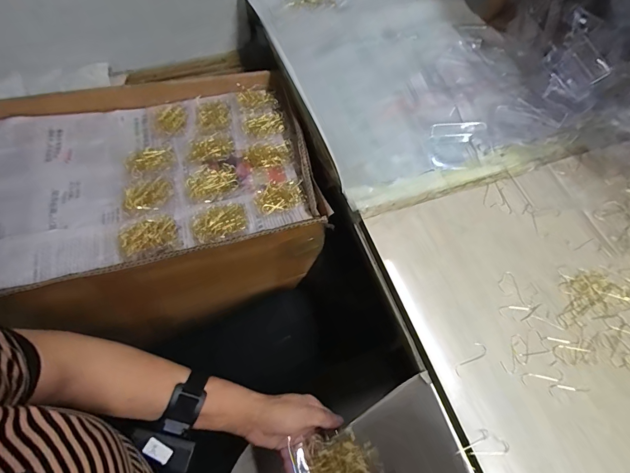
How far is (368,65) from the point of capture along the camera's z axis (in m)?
0.568

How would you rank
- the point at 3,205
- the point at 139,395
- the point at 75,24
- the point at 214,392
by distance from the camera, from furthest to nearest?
the point at 75,24 > the point at 3,205 > the point at 214,392 > the point at 139,395

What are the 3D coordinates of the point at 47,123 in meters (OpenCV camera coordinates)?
(-0.411, -0.174, 0.541)

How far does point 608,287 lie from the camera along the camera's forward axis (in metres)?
0.395

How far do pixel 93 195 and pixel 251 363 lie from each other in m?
0.375

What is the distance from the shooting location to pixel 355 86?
0.543 m

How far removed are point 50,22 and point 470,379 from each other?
749 mm

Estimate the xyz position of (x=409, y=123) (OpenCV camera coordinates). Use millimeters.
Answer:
(134, -161, 503)

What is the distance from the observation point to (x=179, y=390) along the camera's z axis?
39.1cm

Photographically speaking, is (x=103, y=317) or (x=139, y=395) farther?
(x=103, y=317)

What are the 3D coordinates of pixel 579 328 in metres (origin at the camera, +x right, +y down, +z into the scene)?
(0.278, 0.096, 0.373)

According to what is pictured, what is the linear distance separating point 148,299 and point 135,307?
0.022m

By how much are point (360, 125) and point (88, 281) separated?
40.1cm

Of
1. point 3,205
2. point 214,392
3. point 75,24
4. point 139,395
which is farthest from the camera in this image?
point 75,24

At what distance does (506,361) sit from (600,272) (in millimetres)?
165

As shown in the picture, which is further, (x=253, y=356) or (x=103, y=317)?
(x=253, y=356)

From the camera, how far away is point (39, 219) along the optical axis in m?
0.447

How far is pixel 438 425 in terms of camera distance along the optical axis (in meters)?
0.345

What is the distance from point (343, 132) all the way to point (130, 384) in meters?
0.402

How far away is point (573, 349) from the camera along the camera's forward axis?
1.189 ft

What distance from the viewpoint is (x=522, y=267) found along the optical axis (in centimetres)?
40.5

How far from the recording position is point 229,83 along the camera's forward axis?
589mm
